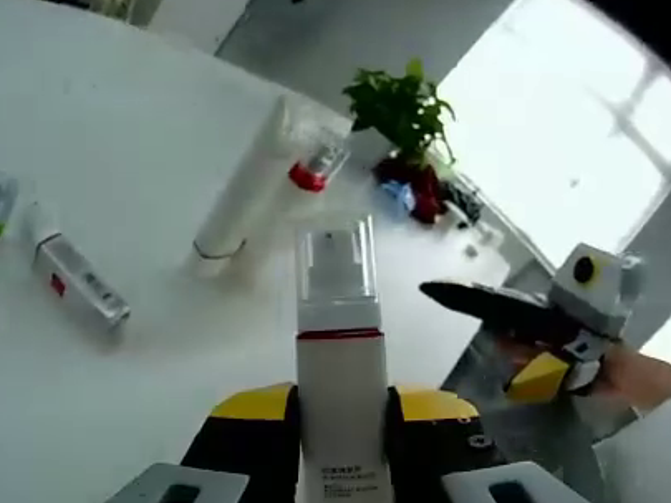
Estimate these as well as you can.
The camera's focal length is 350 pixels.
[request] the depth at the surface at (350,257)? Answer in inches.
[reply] Roughly 4.5 inches
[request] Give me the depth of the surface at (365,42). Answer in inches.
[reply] Roughly 97.8 inches
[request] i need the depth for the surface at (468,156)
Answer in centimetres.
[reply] Roughly 225.6 centimetres
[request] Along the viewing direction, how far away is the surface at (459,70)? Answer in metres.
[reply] Roughly 2.205 metres
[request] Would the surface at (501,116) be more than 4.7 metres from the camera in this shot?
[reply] Nope
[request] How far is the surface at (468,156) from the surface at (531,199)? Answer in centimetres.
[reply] Roughly 53.3 centimetres
